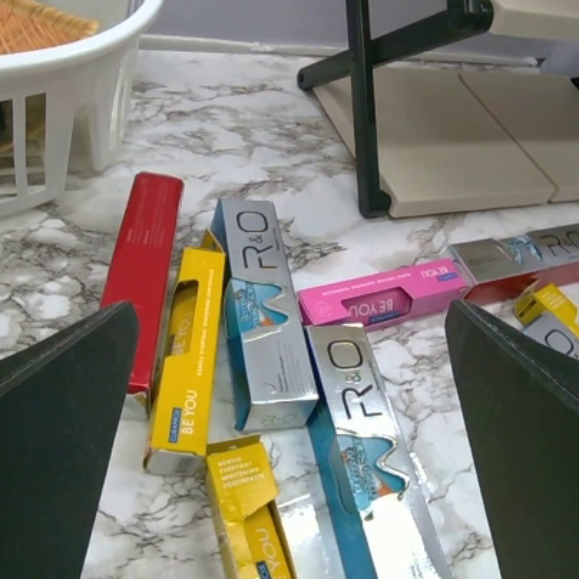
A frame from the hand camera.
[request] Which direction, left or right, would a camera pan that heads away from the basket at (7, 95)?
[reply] right
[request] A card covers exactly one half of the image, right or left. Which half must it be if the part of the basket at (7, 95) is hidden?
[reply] left
